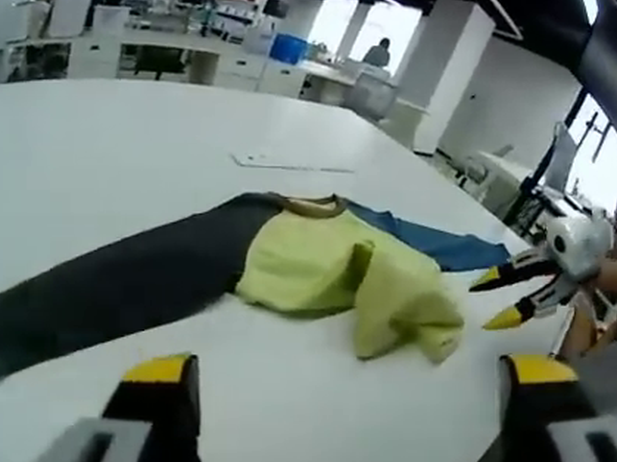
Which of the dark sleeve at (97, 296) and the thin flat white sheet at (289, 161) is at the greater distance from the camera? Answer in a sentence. The more distant is the thin flat white sheet.
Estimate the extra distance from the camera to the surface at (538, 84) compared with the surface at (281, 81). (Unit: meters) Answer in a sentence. The surface at (538, 84) sits 1.15 meters further back.
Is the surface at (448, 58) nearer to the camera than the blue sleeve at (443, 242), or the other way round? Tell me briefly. Looks like the blue sleeve at (443, 242).
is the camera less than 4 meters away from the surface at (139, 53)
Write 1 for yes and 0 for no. 1
